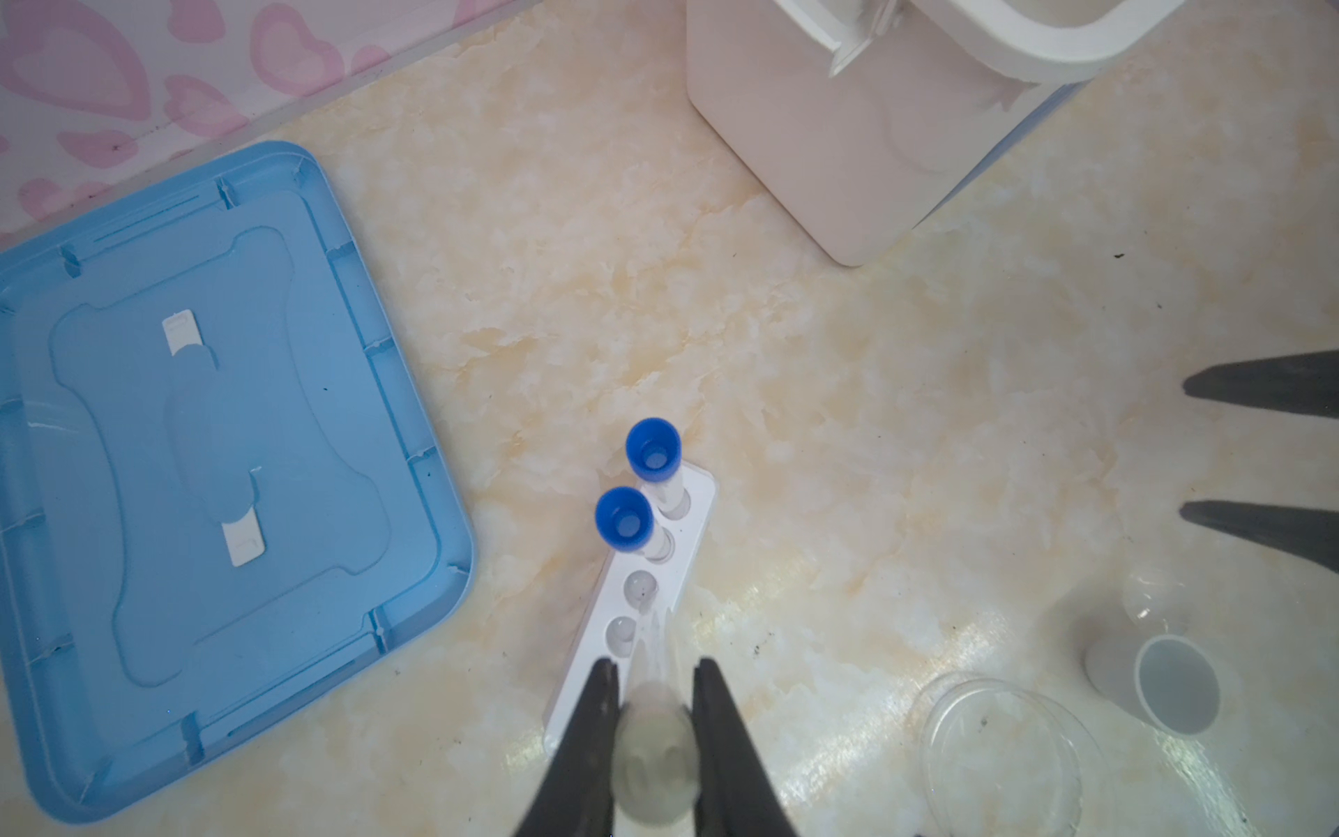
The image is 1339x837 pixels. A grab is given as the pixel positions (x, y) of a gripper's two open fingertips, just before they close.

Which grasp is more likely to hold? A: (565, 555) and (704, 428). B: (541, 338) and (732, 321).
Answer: A

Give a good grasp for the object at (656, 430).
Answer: [[587, 470], [695, 516]]

